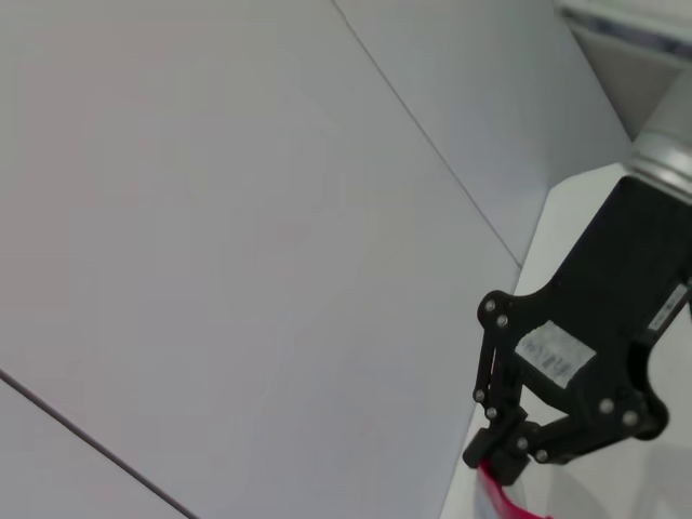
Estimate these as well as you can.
Q1. Please estimate how far point (482, 42) lies from point (150, 317). Use cm. Roughly is fine. Tell me briefly.
A1. Taking depth into account, point (482, 42) and point (150, 317) are 54 centimetres apart.

Q2. depth of point (504, 98)
Use cm. Roughly is fine. Tell me briefly.
A2. Relative to the camera, point (504, 98) sits at a depth of 77 centimetres.

Q3. Judging from the image, how far is point (214, 324) from point (274, 22) in cm? Roughly is fine. Tell me briefly.
A3. Point (214, 324) and point (274, 22) are 25 centimetres apart.

Q4. 20 centimetres — is point (239, 338) closer than that to the camera? (Y/N)
A4. N.

